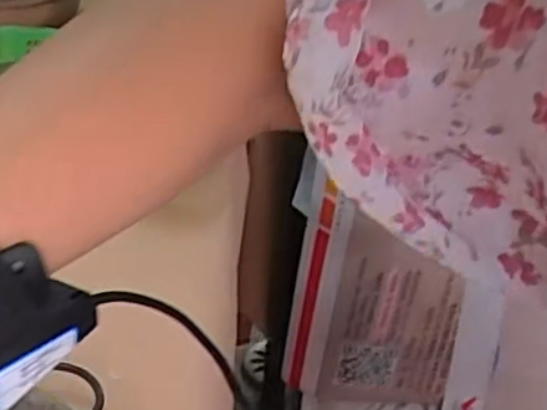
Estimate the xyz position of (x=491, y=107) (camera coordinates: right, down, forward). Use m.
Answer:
(0.053, -0.024, 0.229)

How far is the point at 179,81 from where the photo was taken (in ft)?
0.814

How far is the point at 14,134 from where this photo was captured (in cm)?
23.1

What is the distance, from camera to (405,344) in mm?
1020

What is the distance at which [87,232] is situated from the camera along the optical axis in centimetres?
24.9

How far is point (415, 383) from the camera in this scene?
3.456 feet

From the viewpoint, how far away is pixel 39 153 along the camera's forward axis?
0.769 ft

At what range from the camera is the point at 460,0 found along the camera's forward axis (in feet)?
0.727

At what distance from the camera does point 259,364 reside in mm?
1567

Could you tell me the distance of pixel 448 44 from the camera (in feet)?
0.739
